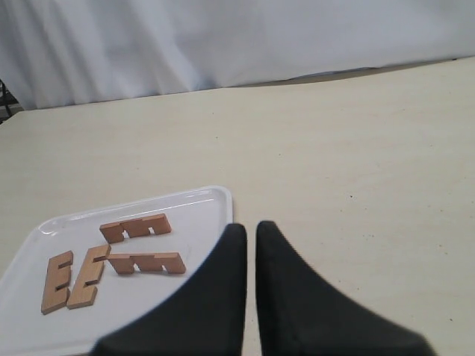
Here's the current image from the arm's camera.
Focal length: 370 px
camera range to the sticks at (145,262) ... 361mm.
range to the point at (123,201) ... 478mm.
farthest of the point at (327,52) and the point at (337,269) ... The point at (327,52).
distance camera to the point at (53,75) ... 775mm.
